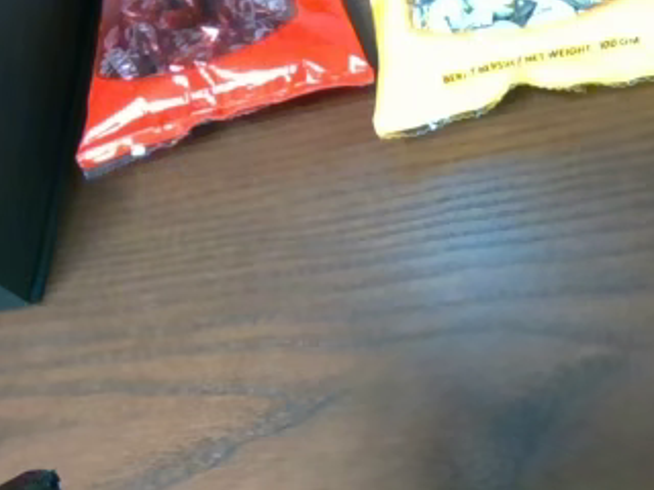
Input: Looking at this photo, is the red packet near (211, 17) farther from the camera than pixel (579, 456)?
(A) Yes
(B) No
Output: A
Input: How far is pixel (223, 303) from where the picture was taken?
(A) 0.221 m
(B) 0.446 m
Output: A
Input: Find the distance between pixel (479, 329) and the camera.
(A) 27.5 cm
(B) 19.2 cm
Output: B
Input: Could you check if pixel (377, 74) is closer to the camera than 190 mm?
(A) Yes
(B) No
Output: B
